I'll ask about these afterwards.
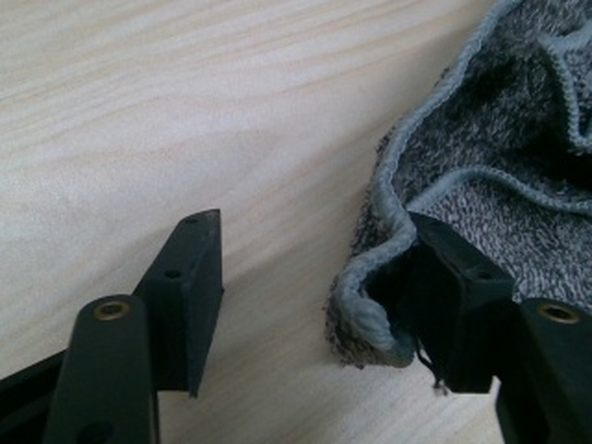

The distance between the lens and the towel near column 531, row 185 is 13 cm.
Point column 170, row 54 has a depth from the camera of 13 cm.
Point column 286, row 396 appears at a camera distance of 11 cm.
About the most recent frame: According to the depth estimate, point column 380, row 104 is 15 cm from the camera.
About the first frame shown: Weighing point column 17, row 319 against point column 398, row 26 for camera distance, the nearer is point column 17, row 319.
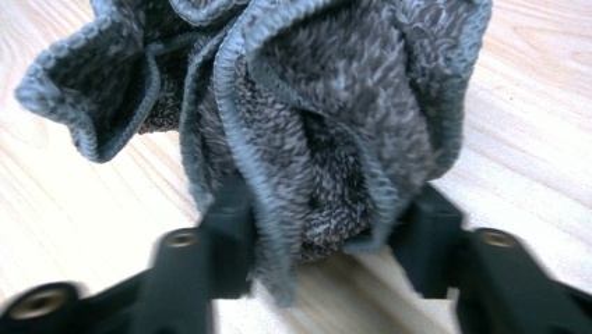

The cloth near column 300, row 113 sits 7 cm from the camera.
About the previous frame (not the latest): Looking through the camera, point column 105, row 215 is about 11 cm away.
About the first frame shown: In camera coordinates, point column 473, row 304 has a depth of 7 cm.
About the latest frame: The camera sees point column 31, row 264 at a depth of 14 cm.
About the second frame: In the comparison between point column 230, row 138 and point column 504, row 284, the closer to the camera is point column 504, row 284.
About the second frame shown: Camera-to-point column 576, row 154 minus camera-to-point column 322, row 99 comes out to 5 cm.
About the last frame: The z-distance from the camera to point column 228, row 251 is 7 cm.
